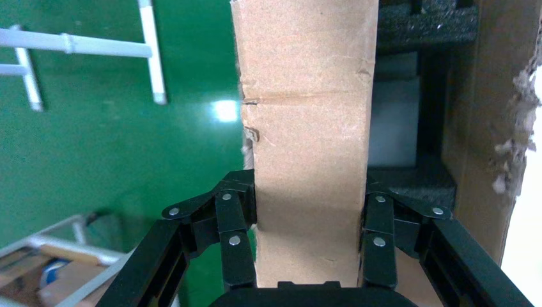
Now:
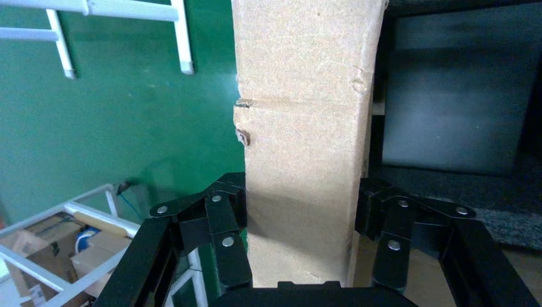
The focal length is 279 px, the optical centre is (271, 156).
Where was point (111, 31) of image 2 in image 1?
[84, 65]
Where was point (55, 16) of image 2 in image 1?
[25, 54]
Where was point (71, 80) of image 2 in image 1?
[38, 112]
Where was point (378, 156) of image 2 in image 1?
hidden
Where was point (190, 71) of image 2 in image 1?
[163, 101]
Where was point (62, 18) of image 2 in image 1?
[33, 55]
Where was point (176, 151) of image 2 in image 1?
[149, 178]
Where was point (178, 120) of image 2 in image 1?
[150, 148]
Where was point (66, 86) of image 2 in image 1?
[33, 118]
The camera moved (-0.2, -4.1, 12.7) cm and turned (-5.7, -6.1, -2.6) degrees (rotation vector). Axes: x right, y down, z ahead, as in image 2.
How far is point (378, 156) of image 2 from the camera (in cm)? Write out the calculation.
In image 1: hidden, so can't triangulate
Depth ~ 45.9 cm
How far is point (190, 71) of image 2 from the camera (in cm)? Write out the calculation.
In image 1: (163, 101)
Lens distortion: small
With the camera's turn undone = (163, 101) rotated by (5.7, 6.1, 2.6) degrees = (197, 70)
Shift in x = 197 - 190 = 7 px, too small to triangulate
Depth ~ 147.3 cm
